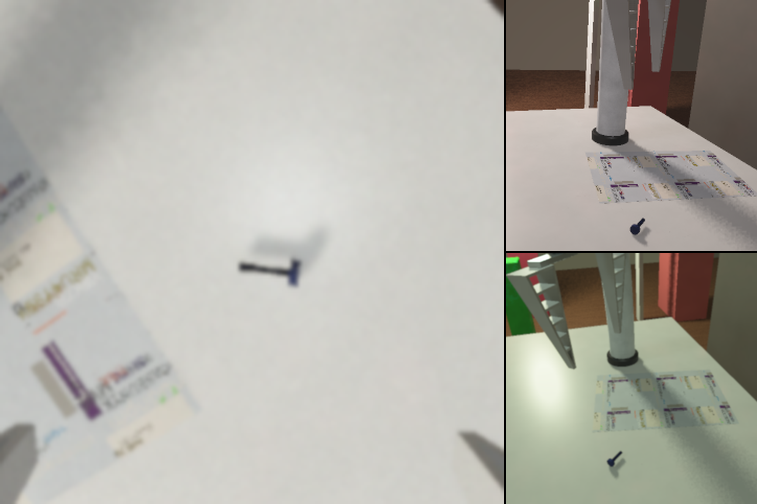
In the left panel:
Question: Give me the range from the camera to the bolt at (274, 269). Report lengths in m. Number only.
Answer: 0.362

Question: how far is point (485, 75) from the bolt at (274, 269) in real life
Report lengths in m. Number only.
Answer: 0.155

Question: Where along the depth axis is point (500, 124), counting from the camera? Report lengths in m. Number only.
Answer: 0.355

Question: What depth would a depth sensor at the camera report for point (494, 239)? Report lengths in m. Number only.
Answer: 0.362

Question: Distance between point (176, 362) and point (12, 412) please
Report lengths in m. Number only.
Answer: 0.107

